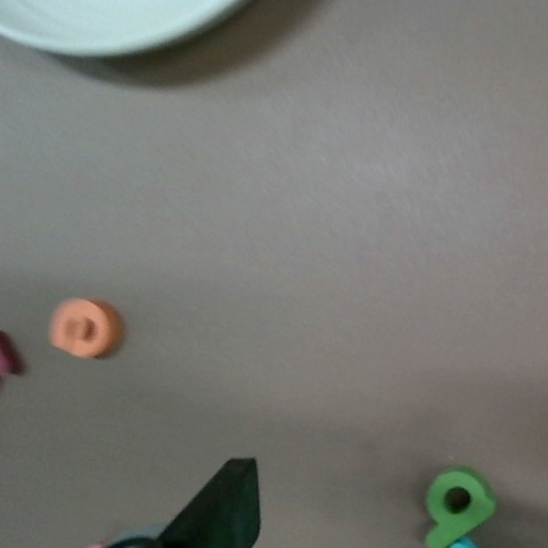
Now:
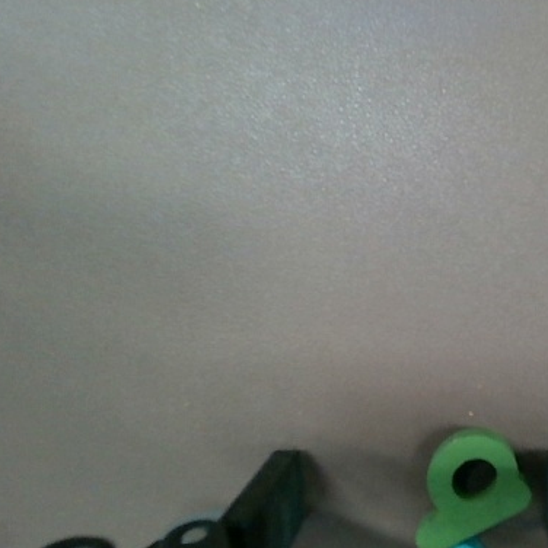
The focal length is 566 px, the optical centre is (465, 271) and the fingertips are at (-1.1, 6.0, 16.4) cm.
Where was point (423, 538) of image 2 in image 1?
[430, 541]
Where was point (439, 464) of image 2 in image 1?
[434, 491]
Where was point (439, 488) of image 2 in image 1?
[435, 507]
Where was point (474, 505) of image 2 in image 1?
[459, 516]
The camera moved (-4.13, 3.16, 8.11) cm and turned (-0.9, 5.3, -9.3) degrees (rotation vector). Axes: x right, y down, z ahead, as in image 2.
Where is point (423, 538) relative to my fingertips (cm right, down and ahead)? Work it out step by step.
Match in image 1: (430, 541)
Lens distortion: small
With the camera's turn undone = (430, 541) rotated by (0.9, -5.3, 9.3) degrees = (335, 520)
Parallax in x = 335 - 423 = -88 px
Pixels from centre = 335 - 465 = -130 px
Depth = (focal length * move right - pixels from centre * move ahead) / parallax = (566 * (-4.13) - (-130) * 8.11) / (-88) = (-2337.58 - (-1054.3)) / (-88) = -1283.28 / (-88) = 14.6 cm
Right of the camera = (x - centre x) * depth / focal length = (423 - 465) * 14.6 / 566 = -1.1 cm
Down from the camera = (y - centre y) * depth / focal length = (538 - 271) * 14.6 / 566 = 6.9 cm
From the fingertips = (right, down, depth) - fingertips = (-1.1, 6.9, 14.6) - (-1.1, 6.0, 16.4) = (0.0, 0.9, -1.8) cm
If I closed now, would that point be between the fingertips? yes
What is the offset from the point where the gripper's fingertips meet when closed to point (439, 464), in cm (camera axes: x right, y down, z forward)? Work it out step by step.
Match in image 1: (434, 491)
Lens distortion: small
With the camera's turn undone = (434, 491) rotated by (0.9, -5.3, 9.3) degrees = (347, 471)
Parallax in x = 347 - 439 = -92 px
Pixels from centre = 347 - 465 = -118 px
Depth = (focal length * move right - pixels from centre * move ahead) / parallax = (566 * (-4.13) - (-118) * 8.11) / (-92) = (-2337.58 - (-956.98)) / (-92) = -1380.6 / (-92) = 15.0 cm
Right of the camera = (x - centre x) * depth / focal length = (439 - 465) * 15.0 / 566 = -0.7 cm
Down from the camera = (y - centre y) * depth / focal length = (464 - 271) * 15.0 / 566 = 5.1 cm
From the fingertips = (right, down, depth) - fingertips = (-0.7, 5.1, 15.0) - (-1.1, 6.0, 16.4) = (0.4, -0.9, -1.4) cm
If I closed now, would that point be between the fingertips? yes
